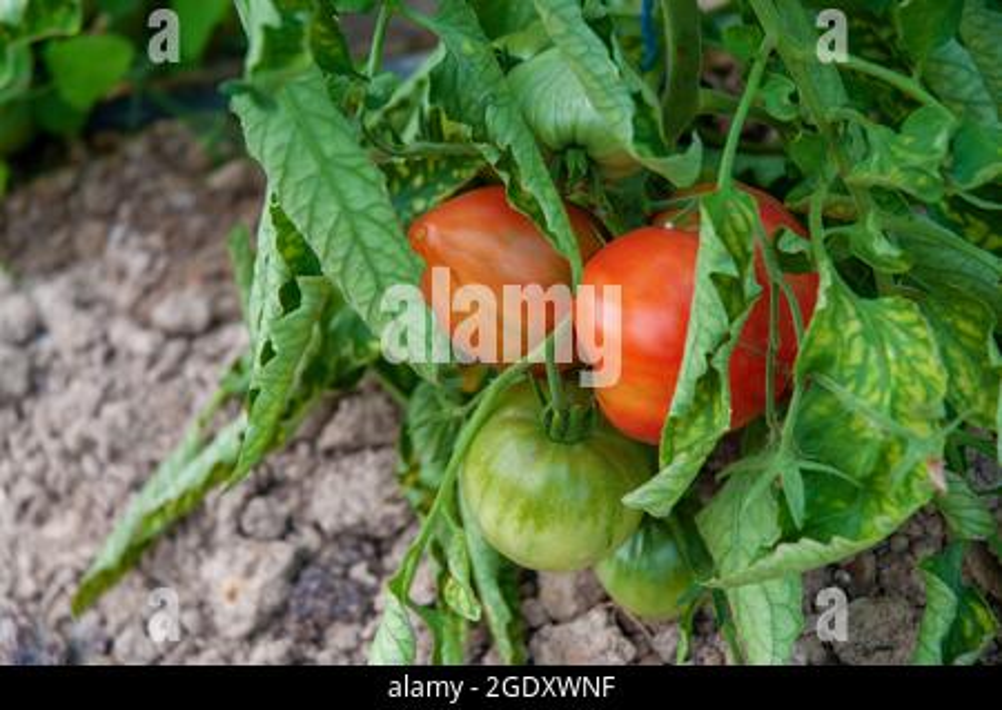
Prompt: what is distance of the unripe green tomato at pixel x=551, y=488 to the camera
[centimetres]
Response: 90.8 cm.

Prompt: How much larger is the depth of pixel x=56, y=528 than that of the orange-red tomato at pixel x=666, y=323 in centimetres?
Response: 30.8 cm.

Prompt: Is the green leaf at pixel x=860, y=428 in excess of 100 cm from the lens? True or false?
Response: False.

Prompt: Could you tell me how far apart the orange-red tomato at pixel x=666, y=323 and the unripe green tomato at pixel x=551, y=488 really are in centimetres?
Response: 9.2 cm.

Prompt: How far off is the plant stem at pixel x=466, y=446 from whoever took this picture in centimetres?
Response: 88.5 cm.

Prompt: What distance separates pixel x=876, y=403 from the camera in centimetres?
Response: 81.5 cm.

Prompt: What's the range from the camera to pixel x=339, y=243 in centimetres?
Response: 81.7 cm.

